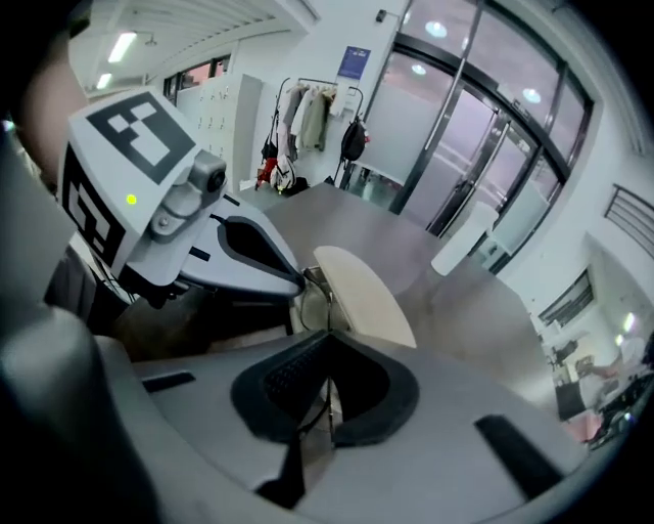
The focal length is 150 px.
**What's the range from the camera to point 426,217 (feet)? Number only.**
7.1

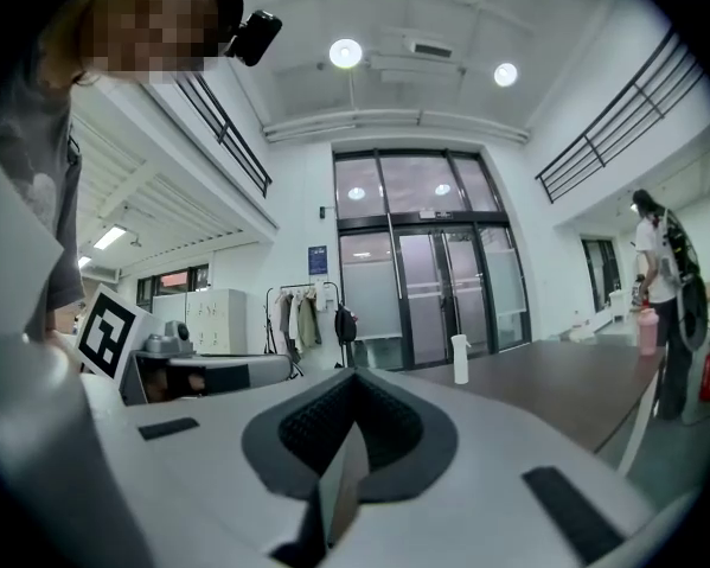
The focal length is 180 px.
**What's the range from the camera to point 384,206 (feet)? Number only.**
9.8

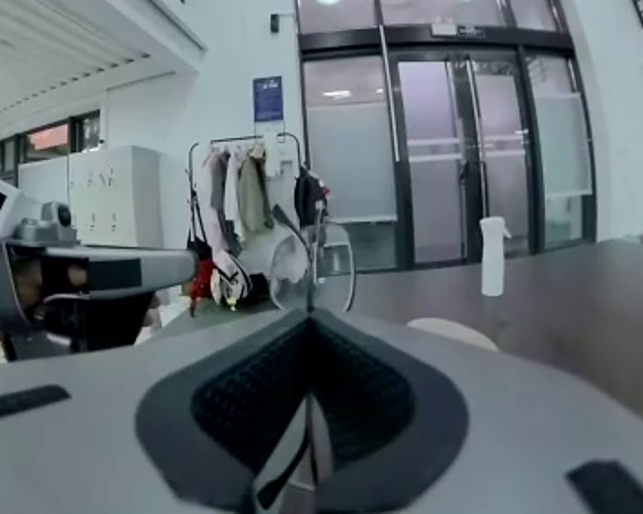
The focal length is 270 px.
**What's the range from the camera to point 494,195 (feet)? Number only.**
8.3

